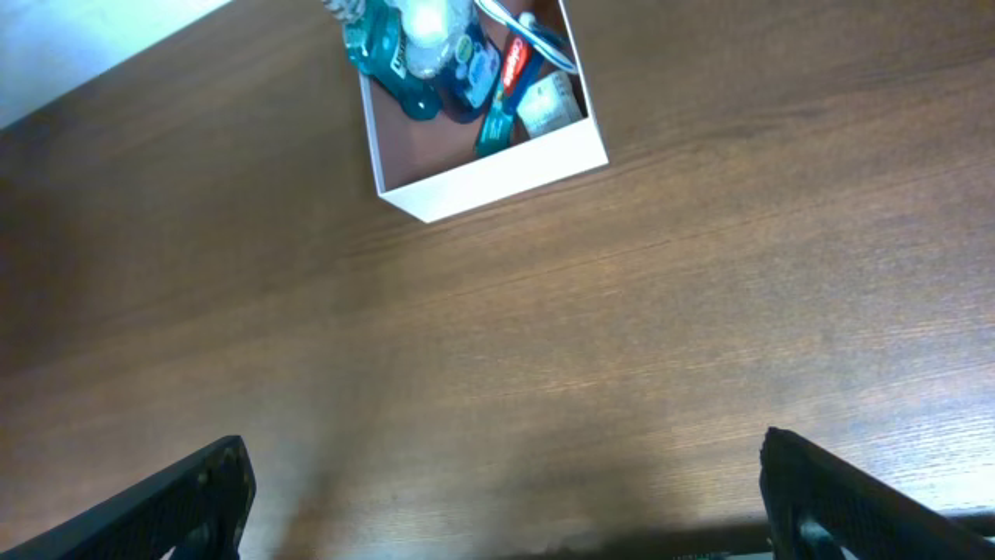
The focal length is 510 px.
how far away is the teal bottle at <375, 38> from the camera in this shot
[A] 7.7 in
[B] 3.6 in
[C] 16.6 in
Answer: [C]
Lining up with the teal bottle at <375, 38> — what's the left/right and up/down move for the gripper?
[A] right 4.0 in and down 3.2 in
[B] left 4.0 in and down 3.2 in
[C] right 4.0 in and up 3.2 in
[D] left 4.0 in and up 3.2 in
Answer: [D]
